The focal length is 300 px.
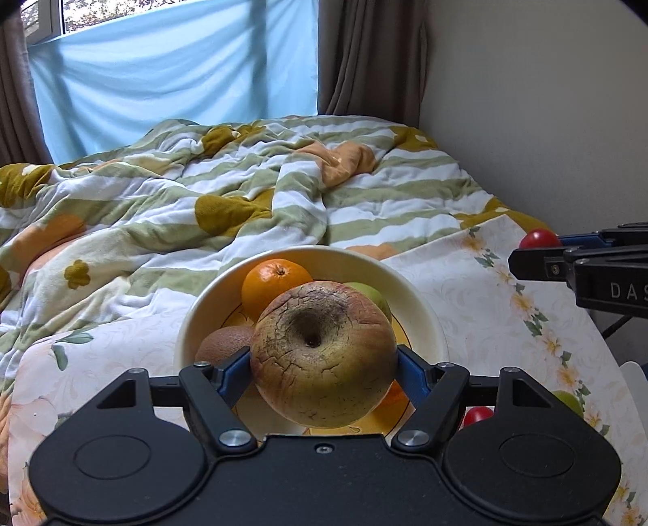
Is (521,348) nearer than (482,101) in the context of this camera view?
Yes

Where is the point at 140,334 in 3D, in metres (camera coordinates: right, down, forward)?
(-0.170, 0.048, 0.240)

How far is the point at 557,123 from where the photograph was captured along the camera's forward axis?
54.7 cm

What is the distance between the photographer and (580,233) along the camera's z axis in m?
0.592

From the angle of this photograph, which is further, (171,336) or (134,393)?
(171,336)

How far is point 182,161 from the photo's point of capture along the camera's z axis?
0.794 meters

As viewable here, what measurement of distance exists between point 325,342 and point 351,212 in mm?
594

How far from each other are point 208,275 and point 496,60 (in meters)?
1.033

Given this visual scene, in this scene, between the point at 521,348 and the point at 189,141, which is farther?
the point at 189,141

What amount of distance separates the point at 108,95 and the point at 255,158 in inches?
33.82

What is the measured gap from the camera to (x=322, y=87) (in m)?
1.107

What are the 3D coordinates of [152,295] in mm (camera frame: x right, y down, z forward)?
(-308, 23, 480)

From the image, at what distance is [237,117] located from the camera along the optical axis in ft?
3.879

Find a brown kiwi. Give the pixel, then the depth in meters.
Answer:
[221,344], 0.189 meters

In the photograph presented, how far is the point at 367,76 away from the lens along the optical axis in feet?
3.489

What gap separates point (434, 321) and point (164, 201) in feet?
2.094

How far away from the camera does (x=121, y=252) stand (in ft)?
1.701

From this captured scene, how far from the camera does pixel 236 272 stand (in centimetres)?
24.6
